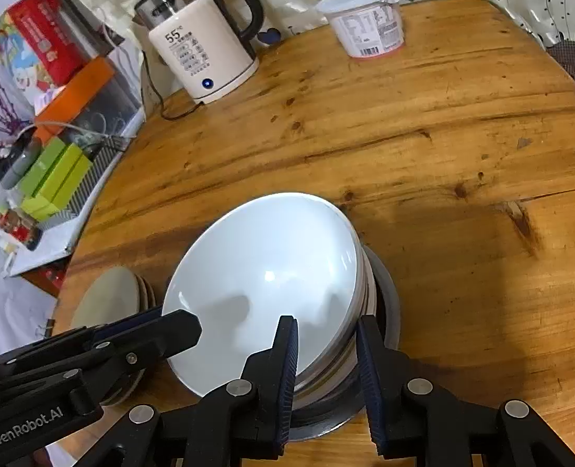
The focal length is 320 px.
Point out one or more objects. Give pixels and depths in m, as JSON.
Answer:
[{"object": "white bowl", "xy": [269, 279], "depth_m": 0.189}]

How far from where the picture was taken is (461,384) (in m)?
0.143

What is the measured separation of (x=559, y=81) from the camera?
21.3 cm

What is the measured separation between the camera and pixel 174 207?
38.1cm

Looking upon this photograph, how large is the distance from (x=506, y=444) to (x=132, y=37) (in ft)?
2.579

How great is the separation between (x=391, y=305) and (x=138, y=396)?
0.803 ft

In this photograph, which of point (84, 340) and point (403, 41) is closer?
point (84, 340)

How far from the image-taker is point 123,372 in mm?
114

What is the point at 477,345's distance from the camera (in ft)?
0.494

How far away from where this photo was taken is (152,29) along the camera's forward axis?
434mm

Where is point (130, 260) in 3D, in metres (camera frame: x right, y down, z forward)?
(-0.199, 0.033, 0.372)

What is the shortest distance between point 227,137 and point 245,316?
0.301 metres

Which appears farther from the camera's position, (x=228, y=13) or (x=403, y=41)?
(x=228, y=13)

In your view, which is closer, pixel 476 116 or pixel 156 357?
pixel 156 357

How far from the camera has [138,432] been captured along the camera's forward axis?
60 millimetres

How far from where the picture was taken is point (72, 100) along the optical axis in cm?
60.7

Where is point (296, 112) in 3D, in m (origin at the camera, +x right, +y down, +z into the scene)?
(0.008, -0.148, 0.374)

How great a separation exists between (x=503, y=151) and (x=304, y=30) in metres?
0.516
